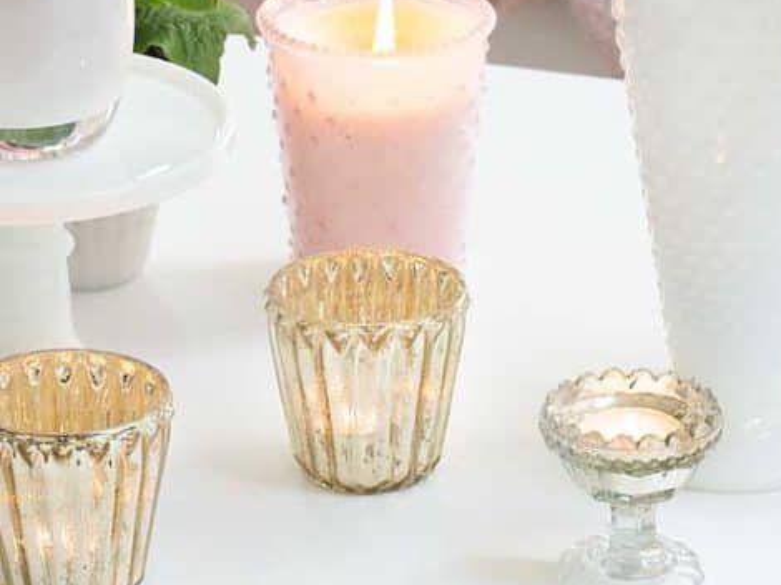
**For the log: distance between the white hobnail vase seen at [741, 155] and the gold mercury glass votive holder seen at [366, 363]? No need to be exact. Write numbers in words.**
sixteen centimetres

**Of the gold mercury glass votive holder seen at [366, 363] and the surface at [236, 246], which sits deeper in the scene?**
the surface at [236, 246]

**Calculate the distance from the surface at [236, 246] to the pink glass candle holder seen at [376, 110]. No need to be exact. Write numbers in words.**
fifteen centimetres

**How much is the distance from the surface at [348, 201] to the surface at [562, 203]? No need to be exact. Write numbers in words.**
eighteen centimetres

**Please report the distance between the lens and the pink glass candle holder seen at [376, 110]. No need to be exact. Write numbers in words.**
one hundred sixty centimetres

**Is it more than 300 centimetres from the camera to the white hobnail vase seen at [741, 155]?**
no

**How far back from the lens is the surface at [562, 203]? No need to be exact. Write numbers in words.**
one hundred seventy-seven centimetres

**the camera and the surface at [710, 285] more than 60 centimetres apart?**
yes

